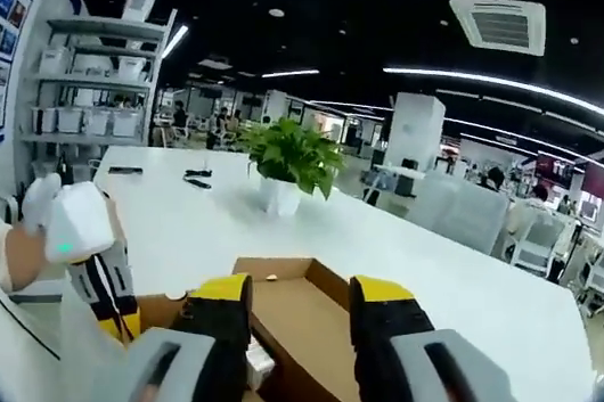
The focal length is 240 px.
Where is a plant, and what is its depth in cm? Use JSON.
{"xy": [287, 153], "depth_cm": 74.0}
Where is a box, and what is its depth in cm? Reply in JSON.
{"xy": [300, 321], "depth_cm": 25.7}
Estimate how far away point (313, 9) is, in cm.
261.3
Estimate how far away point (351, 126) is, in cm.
535.4
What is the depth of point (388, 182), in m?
3.860
